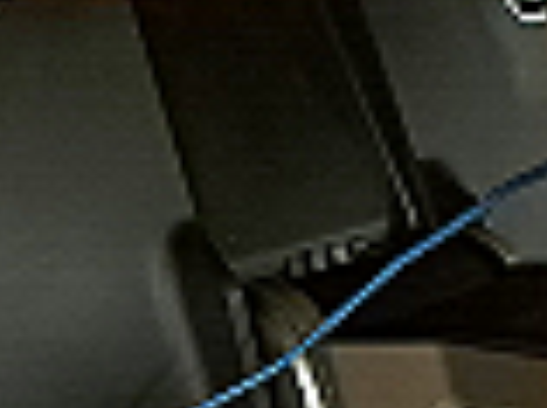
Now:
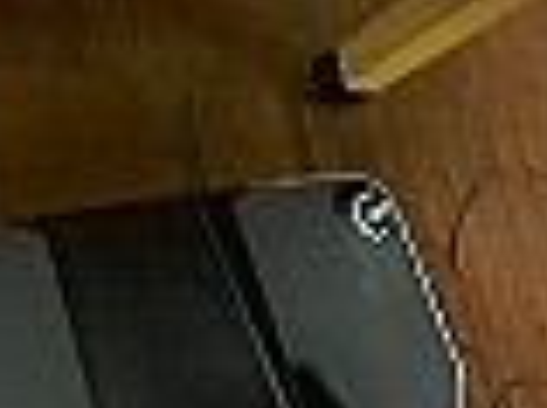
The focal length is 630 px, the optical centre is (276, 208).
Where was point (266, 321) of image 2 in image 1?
[390, 112]
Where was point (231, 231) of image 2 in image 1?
[348, 7]
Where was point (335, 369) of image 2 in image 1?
[474, 170]
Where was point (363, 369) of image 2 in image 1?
[508, 174]
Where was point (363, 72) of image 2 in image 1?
out of view
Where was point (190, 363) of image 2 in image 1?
[299, 154]
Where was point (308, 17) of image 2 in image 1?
out of view
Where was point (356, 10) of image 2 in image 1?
out of view
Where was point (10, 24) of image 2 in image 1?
out of view
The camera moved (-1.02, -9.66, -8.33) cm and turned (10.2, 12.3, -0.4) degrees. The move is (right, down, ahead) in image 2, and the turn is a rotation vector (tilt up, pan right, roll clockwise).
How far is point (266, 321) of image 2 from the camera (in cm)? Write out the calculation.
In image 1: (390, 112)
Lens distortion: small
Corrected for the turn = (390, 112) rotated by (-10.2, -12.3, 0.4) degrees = (253, 226)
Disparity in y = 226 − 321 = -95 px
Pixels from centre = 226 − 208 = 18 px
Depth = (focal length × move down − pixels from centre × move ahead) / disparity = (630 × (-9.66) − 18 × (-8.33)) / (-95) = (-6085.8 − (-149.94)) / (-95) = -5935.86 / (-95) = 62.5 cm
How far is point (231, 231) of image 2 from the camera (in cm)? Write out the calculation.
In image 1: (348, 7)
Lens distortion: small
Corrected for the turn = (348, 7) rotated by (-10.2, -12.3, 0.4) degrees = (213, 126)
Disparity in y = 126 − 231 = -105 px
Pixels from centre = 126 − 208 = -82 px
Depth = (focal length × move down − pixels from centre × move ahead) / disparity = (630 × (-9.66) − (-82) × (-8.33)) / (-105) = (-6085.8 − 683.06) / (-105) = -6768.86 / (-105) = 64.5 cm
